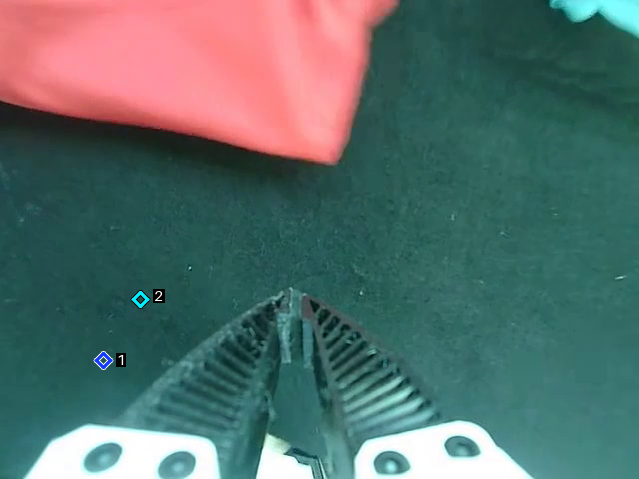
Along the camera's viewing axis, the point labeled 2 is 0.213 m out.
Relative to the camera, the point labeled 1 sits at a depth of 0.216 m.
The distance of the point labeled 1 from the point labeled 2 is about 0.035 m.
